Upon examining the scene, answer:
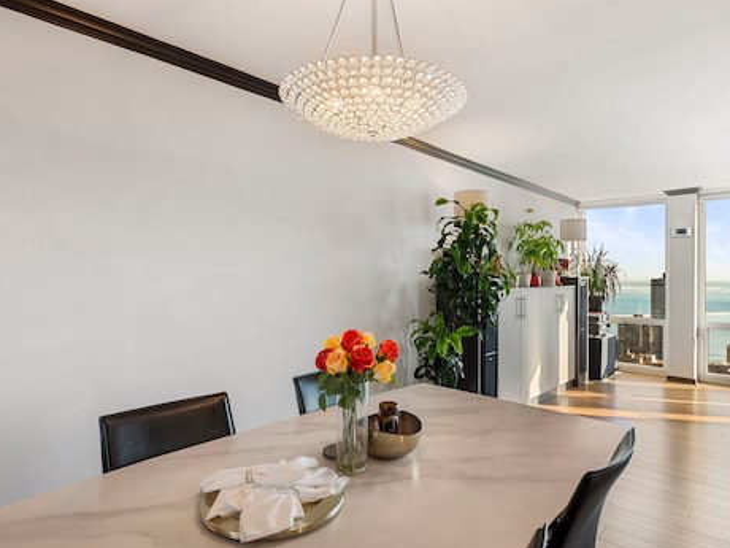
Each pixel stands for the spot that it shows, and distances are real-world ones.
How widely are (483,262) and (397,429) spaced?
244 centimetres

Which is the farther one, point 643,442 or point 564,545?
point 643,442

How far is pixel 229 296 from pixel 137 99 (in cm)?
108

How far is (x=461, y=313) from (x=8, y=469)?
9.57 ft

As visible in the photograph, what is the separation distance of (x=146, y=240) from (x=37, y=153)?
556mm

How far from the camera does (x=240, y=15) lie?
2095 mm

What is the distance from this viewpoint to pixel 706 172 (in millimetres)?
4786

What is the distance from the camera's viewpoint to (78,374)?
207 cm

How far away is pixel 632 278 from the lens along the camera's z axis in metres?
6.28

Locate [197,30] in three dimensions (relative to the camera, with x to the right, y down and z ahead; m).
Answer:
(-0.80, -1.16, 2.22)

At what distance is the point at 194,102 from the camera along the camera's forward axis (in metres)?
2.48

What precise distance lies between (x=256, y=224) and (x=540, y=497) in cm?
207

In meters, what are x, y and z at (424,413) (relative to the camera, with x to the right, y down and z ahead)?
(0.26, 0.60, 1.96)

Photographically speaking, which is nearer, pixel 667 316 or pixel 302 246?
pixel 302 246

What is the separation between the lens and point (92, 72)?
2124mm

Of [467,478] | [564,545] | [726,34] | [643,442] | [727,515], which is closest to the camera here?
[564,545]

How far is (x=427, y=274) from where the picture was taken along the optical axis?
3856mm

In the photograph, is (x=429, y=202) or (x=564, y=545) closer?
(x=564, y=545)

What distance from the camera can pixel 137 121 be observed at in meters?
2.26

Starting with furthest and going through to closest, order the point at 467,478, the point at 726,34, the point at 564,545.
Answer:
the point at 726,34 → the point at 467,478 → the point at 564,545

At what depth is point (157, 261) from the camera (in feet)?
7.61

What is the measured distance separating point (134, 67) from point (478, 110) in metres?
2.13

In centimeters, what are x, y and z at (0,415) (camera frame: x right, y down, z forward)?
(-144, 56, 187)
